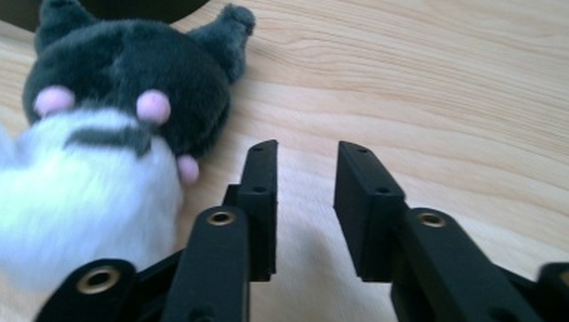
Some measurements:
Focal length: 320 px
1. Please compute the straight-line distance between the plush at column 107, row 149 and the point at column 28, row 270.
Looks like 0.035 m.
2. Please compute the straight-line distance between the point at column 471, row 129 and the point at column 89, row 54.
Looks like 0.163 m.
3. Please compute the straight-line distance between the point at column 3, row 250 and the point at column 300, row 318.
Looks like 0.085 m.
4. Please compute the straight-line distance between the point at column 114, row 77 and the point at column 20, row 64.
Looks like 0.112 m.
